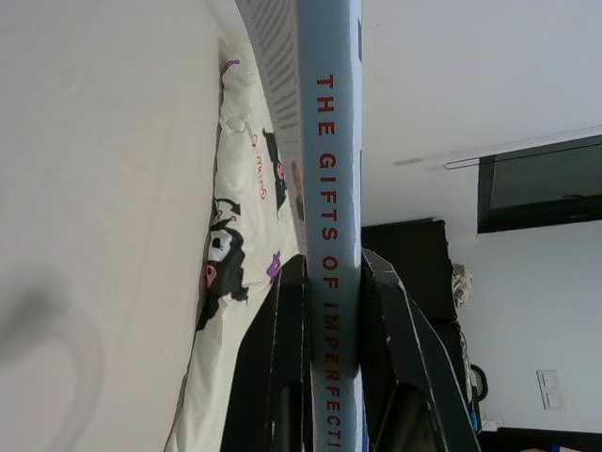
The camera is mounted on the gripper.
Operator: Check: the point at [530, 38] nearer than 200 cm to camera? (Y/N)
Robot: Y.
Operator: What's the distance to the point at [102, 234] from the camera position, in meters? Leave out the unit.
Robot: 0.430
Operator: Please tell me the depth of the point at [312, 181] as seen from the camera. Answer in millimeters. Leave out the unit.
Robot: 77
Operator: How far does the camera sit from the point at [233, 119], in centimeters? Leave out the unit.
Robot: 77.0
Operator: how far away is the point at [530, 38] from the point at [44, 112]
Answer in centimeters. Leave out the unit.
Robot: 97.7
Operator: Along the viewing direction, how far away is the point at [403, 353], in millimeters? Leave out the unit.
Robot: 67
